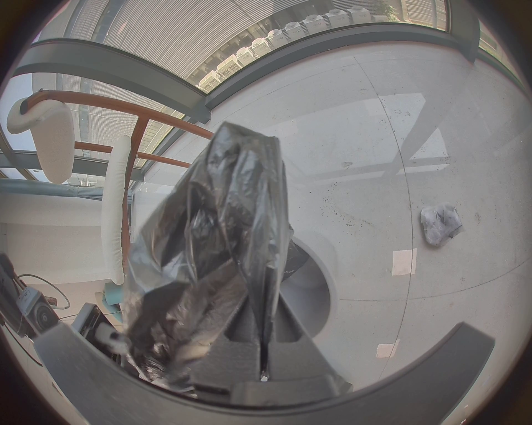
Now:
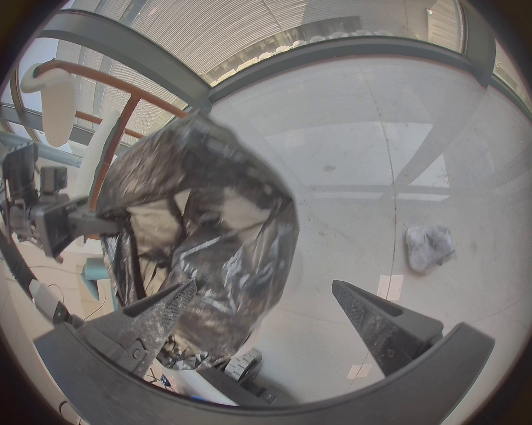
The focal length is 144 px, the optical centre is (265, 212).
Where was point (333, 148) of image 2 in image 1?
[347, 145]
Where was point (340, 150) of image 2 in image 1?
[354, 146]
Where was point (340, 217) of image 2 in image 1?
[363, 208]
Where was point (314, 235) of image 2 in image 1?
[342, 227]
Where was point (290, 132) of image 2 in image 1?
[302, 133]
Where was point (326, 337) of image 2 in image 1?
[365, 314]
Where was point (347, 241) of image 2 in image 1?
[372, 228]
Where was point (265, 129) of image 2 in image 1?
[276, 132]
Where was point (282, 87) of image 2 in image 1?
[283, 87]
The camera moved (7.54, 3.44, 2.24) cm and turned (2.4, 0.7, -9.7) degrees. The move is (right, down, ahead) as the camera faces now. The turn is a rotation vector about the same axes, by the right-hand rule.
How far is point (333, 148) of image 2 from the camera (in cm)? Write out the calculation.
In image 1: (347, 145)
Lens distortion: too large to triangulate
Estimated depth ≈ 32.7 cm
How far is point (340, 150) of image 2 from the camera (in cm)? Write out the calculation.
In image 1: (354, 146)
Lens distortion: too large to triangulate
Estimated depth ≈ 31.7 cm
